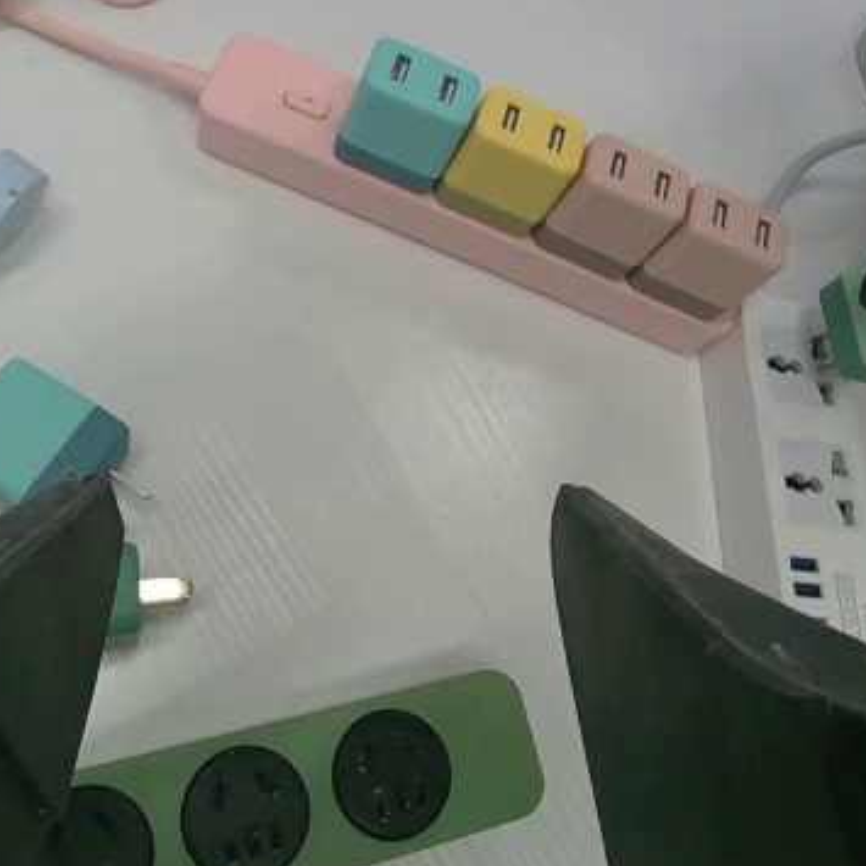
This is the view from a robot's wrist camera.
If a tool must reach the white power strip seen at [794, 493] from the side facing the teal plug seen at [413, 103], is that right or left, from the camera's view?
left
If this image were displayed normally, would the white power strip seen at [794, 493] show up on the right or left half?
right
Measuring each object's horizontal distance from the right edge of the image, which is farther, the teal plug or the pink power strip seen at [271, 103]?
the pink power strip
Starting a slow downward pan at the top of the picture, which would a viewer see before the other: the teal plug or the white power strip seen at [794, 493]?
the teal plug
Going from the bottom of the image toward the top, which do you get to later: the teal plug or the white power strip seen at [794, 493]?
the teal plug
